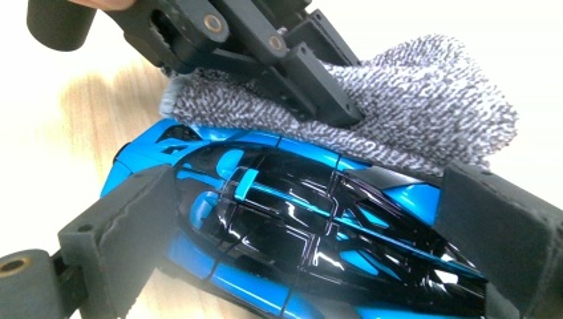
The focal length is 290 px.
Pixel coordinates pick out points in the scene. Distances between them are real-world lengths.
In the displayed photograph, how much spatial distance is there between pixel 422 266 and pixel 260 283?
4.6 centimetres

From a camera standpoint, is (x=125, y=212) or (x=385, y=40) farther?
(x=385, y=40)

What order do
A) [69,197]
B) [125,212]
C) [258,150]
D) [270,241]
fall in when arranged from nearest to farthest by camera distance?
1. [125,212]
2. [270,241]
3. [258,150]
4. [69,197]

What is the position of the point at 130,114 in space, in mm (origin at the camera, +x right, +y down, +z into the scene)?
(-79, -23, 151)

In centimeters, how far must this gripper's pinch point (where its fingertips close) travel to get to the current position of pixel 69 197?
10.5

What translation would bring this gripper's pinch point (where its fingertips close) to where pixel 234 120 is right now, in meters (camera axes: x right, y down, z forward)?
(-0.027, -0.022, 0.000)

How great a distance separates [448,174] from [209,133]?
83 mm

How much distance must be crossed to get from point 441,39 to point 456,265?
3.80 inches

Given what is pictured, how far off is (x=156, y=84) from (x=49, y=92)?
0.192 feet

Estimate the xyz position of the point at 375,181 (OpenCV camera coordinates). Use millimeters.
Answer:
(31, 7, 96)

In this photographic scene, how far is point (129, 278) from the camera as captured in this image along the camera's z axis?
0.064m

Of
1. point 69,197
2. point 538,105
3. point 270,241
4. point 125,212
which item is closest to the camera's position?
point 125,212

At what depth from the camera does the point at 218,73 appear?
0.111 m

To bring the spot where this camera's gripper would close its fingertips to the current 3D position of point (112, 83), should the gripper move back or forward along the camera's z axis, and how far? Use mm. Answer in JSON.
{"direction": "forward", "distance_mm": 50}

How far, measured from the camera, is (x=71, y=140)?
14.3 centimetres

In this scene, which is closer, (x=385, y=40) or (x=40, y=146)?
(x=40, y=146)

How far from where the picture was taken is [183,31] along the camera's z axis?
75 mm

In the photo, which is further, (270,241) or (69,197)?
(69,197)

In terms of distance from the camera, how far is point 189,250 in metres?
0.084

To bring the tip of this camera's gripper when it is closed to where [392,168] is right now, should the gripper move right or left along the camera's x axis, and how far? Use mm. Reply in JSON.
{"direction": "right", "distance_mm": 30}

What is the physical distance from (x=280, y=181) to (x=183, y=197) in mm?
30

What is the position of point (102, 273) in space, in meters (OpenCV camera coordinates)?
(-0.034, 0.022, 0.055)

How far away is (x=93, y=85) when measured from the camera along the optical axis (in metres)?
0.162

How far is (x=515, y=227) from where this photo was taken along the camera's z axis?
0.189 ft

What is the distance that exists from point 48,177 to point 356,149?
13.9cm

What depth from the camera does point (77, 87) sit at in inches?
6.34

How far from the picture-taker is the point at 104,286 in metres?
0.056
